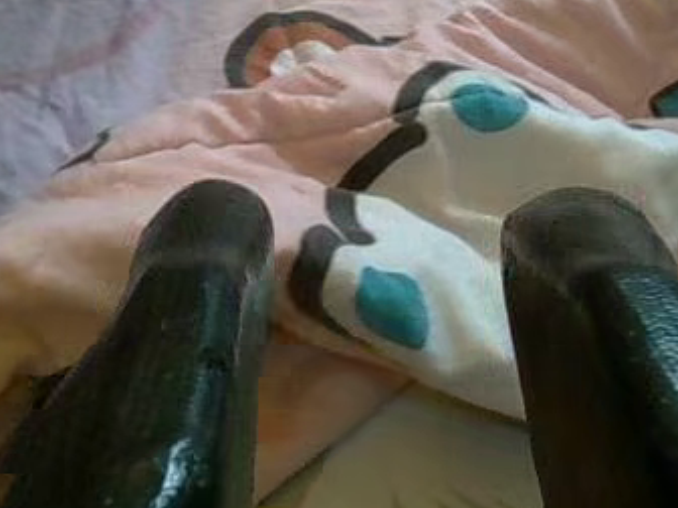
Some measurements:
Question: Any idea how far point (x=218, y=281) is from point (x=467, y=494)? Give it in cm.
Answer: Roughly 24.3 cm in a straight line.

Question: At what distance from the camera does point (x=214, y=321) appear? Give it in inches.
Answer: The depth is 2.8 in.

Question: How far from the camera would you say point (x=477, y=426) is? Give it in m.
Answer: 0.310 m.

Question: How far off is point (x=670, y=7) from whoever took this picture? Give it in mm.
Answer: 337 mm from the camera.

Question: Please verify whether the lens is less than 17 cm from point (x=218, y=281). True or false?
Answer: True

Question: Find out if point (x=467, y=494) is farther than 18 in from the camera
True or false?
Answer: False

